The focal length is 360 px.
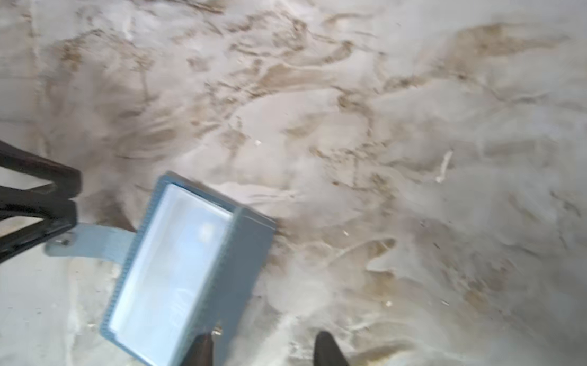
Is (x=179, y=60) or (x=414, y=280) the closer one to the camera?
(x=414, y=280)

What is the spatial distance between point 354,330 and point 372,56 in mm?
150

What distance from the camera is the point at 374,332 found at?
202 millimetres

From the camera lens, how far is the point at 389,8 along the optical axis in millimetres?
225

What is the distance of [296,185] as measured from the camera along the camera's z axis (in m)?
0.221

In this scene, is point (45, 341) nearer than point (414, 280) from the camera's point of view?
No

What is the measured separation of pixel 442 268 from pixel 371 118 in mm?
86

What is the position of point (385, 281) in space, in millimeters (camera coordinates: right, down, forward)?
(49, 49, 204)

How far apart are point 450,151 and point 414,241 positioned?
0.052 metres

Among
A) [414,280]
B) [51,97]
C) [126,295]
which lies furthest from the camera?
[51,97]

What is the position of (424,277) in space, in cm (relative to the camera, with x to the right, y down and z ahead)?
(6.8, 4.6, 20.1)

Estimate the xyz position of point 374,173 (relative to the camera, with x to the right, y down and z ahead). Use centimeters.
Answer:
(4.6, -0.6, 21.3)

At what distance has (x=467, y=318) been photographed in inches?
7.67

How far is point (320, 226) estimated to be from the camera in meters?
0.214

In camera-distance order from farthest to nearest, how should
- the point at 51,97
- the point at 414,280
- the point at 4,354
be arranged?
1. the point at 51,97
2. the point at 4,354
3. the point at 414,280

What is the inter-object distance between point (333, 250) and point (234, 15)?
0.167 meters

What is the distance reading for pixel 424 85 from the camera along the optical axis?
8.44 inches

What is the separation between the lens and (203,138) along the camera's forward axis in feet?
0.779

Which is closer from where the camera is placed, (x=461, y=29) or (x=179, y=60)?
(x=461, y=29)

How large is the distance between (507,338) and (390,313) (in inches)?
2.14

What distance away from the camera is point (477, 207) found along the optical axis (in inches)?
7.90

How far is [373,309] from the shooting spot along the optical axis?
203mm

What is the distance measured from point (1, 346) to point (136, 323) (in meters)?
0.117
